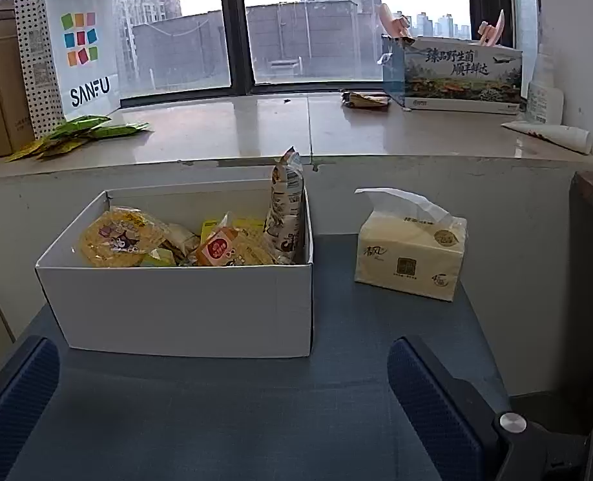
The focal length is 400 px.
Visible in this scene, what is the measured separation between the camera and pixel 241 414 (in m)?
0.347

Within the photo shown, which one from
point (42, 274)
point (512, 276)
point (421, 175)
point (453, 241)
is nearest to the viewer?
point (42, 274)

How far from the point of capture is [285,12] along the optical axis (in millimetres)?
969

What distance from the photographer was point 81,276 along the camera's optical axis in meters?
0.353

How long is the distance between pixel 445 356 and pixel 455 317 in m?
0.068

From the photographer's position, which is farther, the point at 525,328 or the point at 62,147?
the point at 525,328

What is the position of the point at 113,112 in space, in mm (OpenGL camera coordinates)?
(-517, 371, -1014)

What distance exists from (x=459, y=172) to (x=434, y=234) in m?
0.173

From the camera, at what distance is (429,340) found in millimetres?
425

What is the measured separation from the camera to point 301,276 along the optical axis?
35.7cm

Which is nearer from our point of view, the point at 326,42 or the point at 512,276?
the point at 512,276

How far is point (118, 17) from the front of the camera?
958mm

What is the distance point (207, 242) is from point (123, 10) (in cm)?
90.5

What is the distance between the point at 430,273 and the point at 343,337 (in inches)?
5.25

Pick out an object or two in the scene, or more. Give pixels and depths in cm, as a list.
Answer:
- blue-grey table (227, 476): 29.0 cm
- printed box (458, 72): 77.6 cm
- round yellow pack (119, 238): 40.1 cm
- SANFU bag (73, 50): 78.8 cm
- tall upright bag (288, 199): 46.1 cm
- tissue pack (412, 254): 46.6 cm

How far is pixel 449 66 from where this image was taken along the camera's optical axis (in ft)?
2.524

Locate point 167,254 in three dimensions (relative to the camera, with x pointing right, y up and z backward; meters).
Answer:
(-0.145, -0.017, -0.434)

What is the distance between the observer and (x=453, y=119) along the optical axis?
2.477 feet
